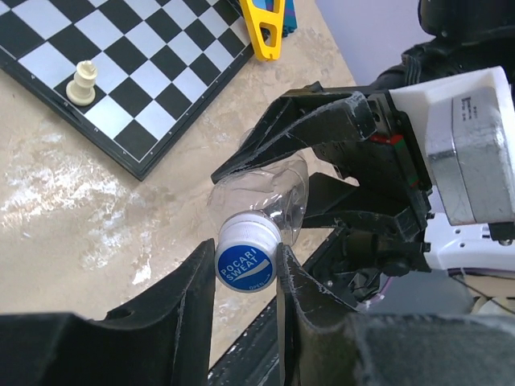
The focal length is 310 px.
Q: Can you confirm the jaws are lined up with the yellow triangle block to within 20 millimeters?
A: No.
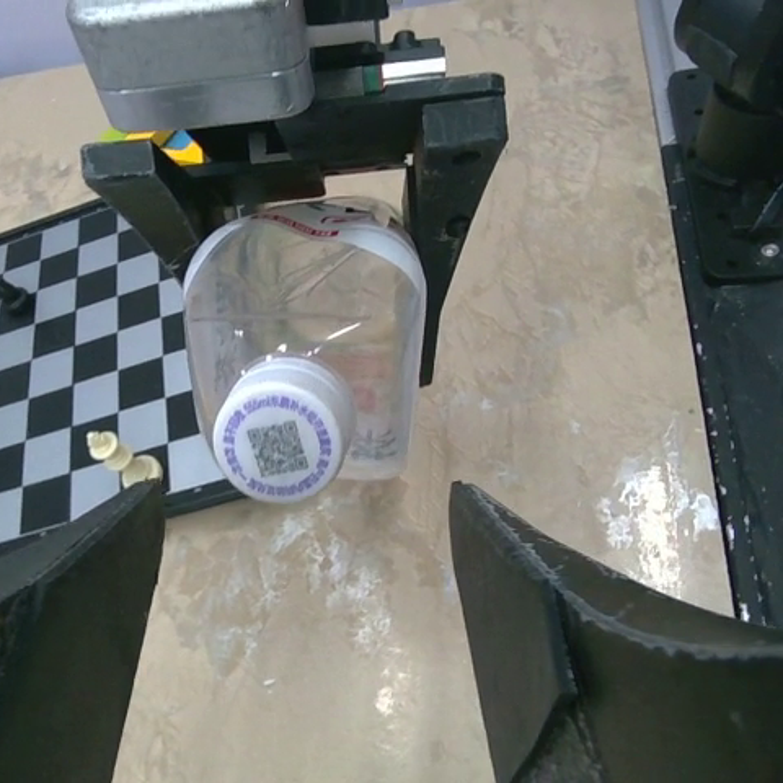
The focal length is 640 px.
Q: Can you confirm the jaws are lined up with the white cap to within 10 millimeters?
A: No.
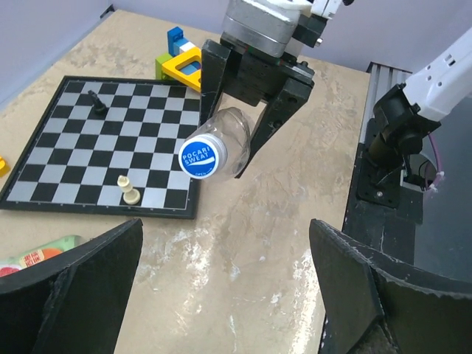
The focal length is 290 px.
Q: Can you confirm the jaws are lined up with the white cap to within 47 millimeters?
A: Yes.
